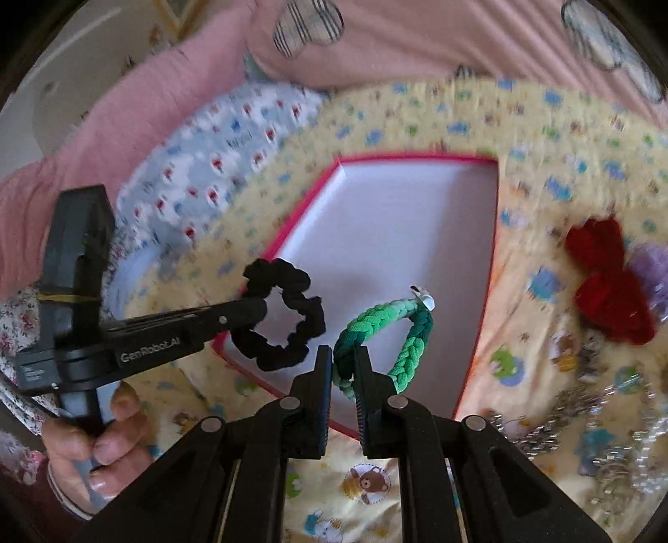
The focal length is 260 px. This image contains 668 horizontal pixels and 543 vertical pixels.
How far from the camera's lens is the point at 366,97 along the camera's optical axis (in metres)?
0.40

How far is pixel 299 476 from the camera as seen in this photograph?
142mm

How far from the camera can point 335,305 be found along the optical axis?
0.22 m

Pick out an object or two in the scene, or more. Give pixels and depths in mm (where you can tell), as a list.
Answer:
- green braided bracelet (393,330)
- red bow (606,280)
- black scrunchie (286,319): 233 mm

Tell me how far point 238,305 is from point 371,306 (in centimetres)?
10.5

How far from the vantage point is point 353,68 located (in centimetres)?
38.1

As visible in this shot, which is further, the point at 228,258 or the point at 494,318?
the point at 228,258

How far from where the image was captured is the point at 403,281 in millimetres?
209

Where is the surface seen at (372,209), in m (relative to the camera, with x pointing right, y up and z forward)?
(0.037, 0.083, 0.274)

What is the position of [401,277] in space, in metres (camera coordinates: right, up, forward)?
(0.052, 0.006, 0.212)

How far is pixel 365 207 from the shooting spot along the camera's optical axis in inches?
11.05

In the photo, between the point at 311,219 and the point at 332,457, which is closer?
the point at 332,457

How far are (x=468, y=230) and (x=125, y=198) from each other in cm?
65.2

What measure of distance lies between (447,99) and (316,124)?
10.79 inches

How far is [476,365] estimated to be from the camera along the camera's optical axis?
15.2 centimetres

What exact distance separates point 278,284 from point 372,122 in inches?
13.31

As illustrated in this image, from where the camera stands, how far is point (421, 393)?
15.1 centimetres
